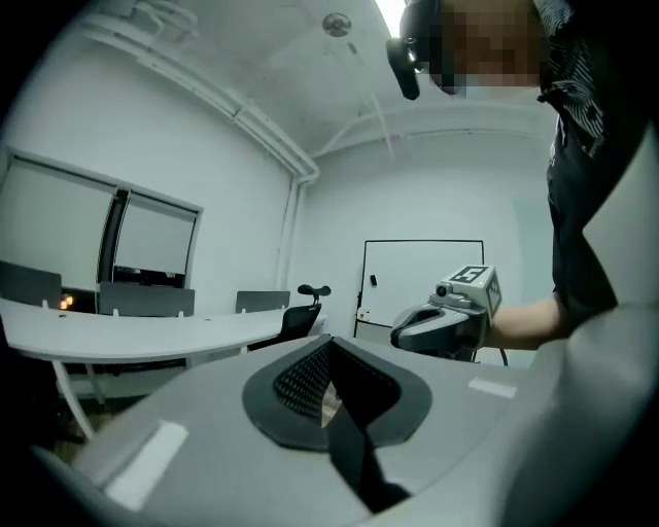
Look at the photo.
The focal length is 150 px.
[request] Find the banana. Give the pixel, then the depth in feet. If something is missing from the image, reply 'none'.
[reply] none
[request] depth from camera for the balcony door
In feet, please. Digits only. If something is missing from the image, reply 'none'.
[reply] none
